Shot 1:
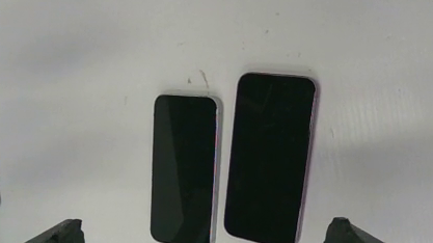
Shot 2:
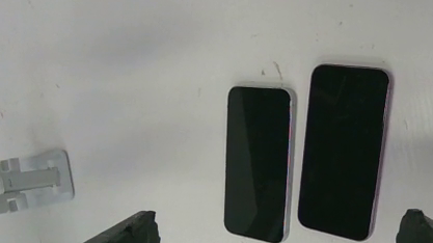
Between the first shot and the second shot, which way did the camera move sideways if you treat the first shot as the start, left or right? left
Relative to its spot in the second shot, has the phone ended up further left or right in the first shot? left
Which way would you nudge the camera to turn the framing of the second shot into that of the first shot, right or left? right
